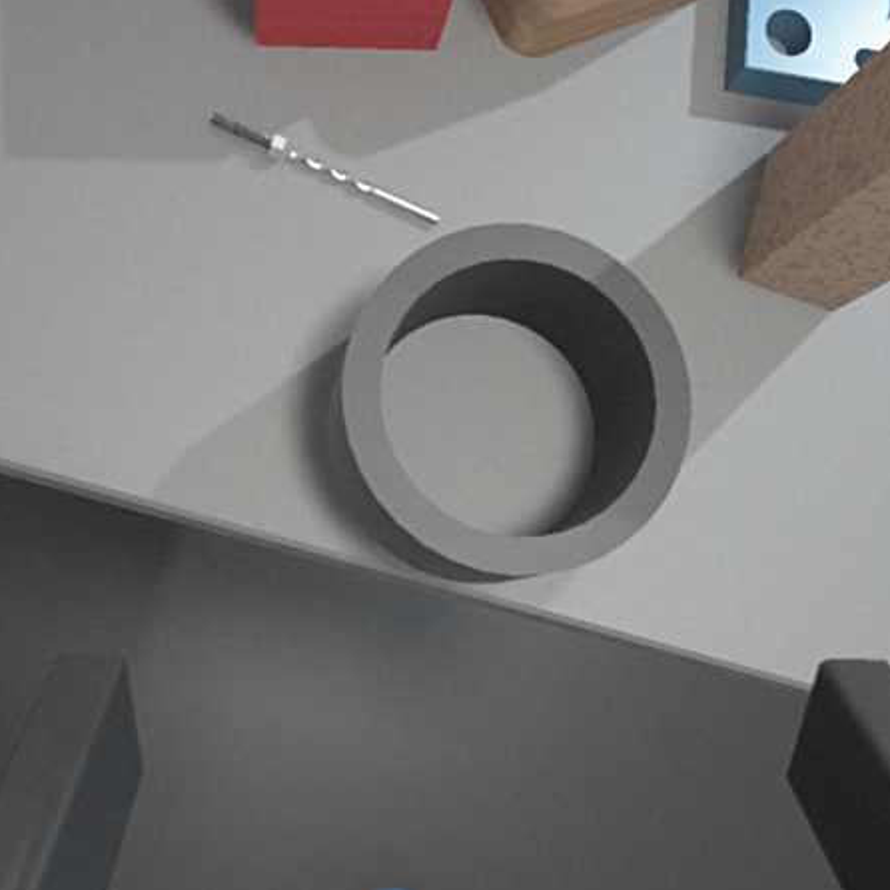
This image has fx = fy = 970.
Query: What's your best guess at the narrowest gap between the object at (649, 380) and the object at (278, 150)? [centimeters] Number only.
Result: 6
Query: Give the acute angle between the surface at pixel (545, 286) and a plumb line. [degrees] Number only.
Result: 0
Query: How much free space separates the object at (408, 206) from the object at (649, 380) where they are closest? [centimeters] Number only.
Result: 2
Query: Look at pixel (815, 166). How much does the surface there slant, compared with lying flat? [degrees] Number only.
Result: 90
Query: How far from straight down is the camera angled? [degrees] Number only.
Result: 16
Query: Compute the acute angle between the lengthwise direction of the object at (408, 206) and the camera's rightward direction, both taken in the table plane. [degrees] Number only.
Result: 22
